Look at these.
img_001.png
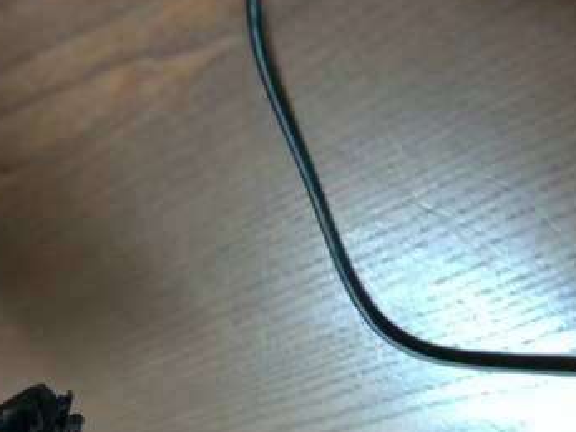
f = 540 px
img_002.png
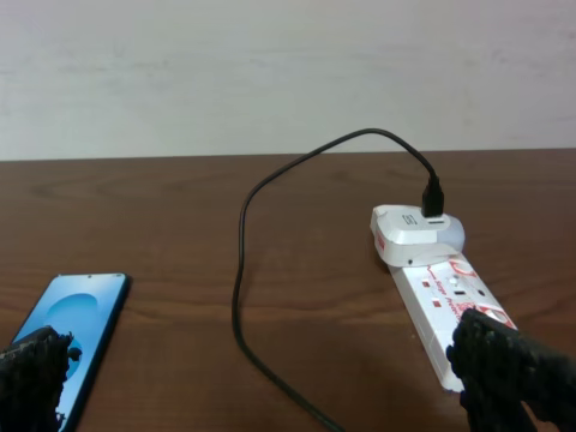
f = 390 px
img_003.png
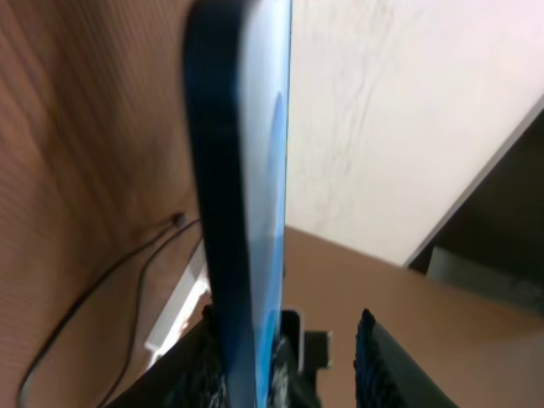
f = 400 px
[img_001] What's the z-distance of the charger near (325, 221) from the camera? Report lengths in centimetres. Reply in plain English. 19.7 cm.
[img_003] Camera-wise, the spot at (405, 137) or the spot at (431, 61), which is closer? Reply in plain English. Going with the spot at (431, 61).
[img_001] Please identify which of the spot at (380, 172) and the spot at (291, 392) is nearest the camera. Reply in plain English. The closer one is the spot at (380, 172).
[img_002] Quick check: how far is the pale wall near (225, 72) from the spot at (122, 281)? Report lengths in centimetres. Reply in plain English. Just about 33.9 cm.
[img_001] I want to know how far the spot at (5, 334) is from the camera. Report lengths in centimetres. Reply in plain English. Approximately 25.1 cm.
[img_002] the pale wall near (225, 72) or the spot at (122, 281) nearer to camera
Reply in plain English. The spot at (122, 281) is nearer the lens.
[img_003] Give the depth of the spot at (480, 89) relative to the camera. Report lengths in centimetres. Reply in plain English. Looks like 48.0 cm.
